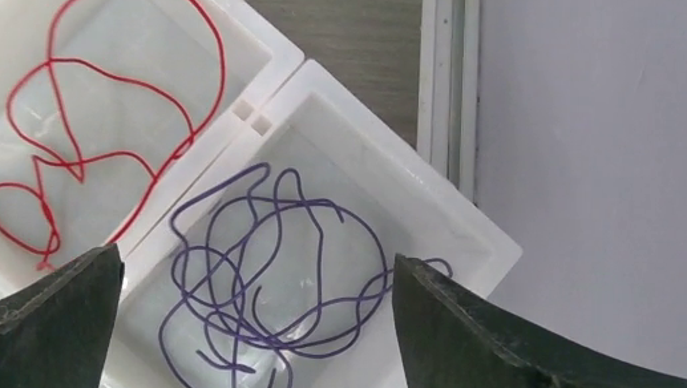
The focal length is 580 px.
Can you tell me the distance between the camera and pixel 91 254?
0.13 m

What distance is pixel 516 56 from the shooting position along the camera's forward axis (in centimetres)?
33.9

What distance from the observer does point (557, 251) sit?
11.08 inches

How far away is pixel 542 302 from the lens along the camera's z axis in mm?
291

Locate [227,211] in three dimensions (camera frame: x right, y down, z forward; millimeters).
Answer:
(-62, 10, 303)

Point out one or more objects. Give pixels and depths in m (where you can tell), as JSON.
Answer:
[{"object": "purple cable", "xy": [271, 304]}, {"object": "red cable", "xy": [97, 118]}, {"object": "tray", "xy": [273, 117], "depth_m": 0.235}]

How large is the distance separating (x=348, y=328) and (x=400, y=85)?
5.42 inches

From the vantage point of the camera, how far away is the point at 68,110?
0.29 metres

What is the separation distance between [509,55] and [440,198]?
142mm

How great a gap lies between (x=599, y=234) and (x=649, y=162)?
0.04 m

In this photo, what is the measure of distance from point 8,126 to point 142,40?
0.09 metres

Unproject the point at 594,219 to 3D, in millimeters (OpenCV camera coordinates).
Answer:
(104, 11, 257)

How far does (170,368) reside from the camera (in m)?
0.29

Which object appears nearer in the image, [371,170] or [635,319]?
[635,319]

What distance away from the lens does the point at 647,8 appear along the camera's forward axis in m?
0.23

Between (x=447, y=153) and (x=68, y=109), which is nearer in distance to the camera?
(x=68, y=109)

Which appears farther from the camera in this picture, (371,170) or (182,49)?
(182,49)

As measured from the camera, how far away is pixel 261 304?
0.30m
